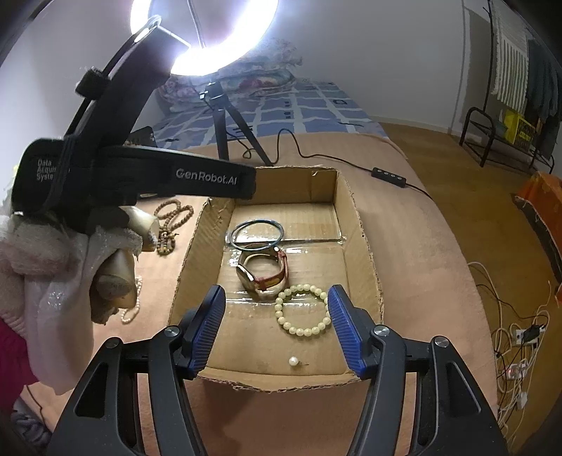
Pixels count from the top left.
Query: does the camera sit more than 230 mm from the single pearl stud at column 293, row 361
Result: no
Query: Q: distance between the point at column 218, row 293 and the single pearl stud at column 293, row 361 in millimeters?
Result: 122
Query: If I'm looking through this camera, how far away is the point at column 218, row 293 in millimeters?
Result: 109
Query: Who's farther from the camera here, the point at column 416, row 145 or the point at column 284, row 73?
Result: point at column 416, row 145
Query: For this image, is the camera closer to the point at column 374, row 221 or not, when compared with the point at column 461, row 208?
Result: yes
